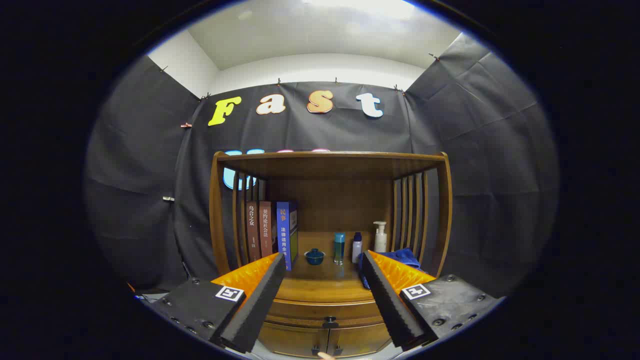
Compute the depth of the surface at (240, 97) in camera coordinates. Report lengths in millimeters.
The depth is 1074 mm.

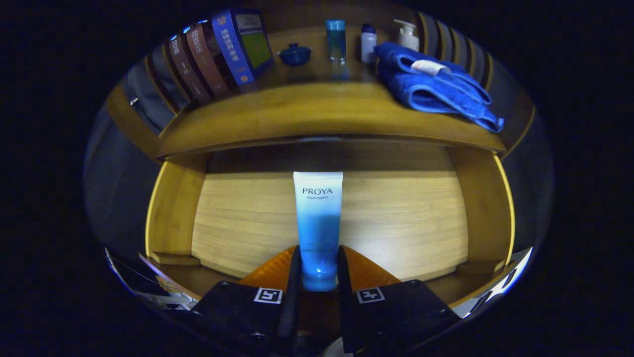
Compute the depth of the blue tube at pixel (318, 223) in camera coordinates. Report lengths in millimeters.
The depth is 117 mm.

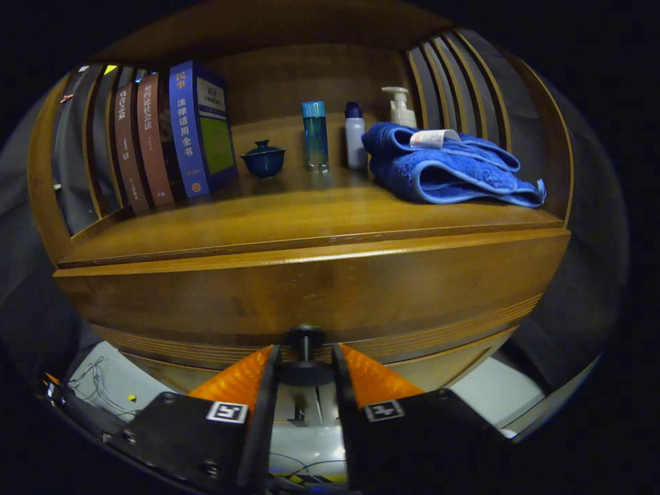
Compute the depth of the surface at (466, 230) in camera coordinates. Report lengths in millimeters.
The depth is 122 mm.

